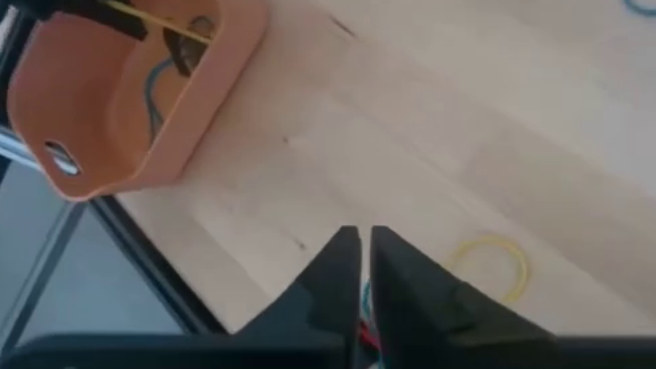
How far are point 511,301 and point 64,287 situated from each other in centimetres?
206.5

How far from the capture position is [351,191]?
28.5 cm

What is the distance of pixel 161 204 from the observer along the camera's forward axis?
367 mm

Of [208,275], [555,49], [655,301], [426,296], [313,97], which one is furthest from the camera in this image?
[208,275]

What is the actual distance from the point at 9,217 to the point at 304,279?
2537 millimetres

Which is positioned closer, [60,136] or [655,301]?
[655,301]

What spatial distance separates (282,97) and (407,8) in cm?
10.5

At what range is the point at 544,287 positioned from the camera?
22.9 centimetres

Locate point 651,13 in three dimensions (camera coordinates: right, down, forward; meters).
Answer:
(0.161, -0.085, 0.213)

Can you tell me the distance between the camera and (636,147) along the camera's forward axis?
8.40 inches

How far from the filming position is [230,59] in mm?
305

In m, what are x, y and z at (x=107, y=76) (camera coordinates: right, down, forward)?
(-0.198, -0.097, 0.383)

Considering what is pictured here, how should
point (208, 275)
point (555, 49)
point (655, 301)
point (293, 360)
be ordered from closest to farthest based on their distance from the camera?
1. point (293, 360)
2. point (655, 301)
3. point (555, 49)
4. point (208, 275)

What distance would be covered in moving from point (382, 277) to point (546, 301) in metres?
0.17

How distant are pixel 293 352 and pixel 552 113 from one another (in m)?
0.24

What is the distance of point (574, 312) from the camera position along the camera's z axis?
222 millimetres

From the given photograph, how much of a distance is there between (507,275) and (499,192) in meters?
0.05

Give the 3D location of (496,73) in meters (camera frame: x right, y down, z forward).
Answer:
(0.097, -0.063, 0.246)

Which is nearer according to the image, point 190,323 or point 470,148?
point 470,148

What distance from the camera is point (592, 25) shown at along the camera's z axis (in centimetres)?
22.5

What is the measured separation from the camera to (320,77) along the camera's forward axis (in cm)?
30.0

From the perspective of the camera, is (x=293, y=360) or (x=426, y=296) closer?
(x=293, y=360)

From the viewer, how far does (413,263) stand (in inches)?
3.19
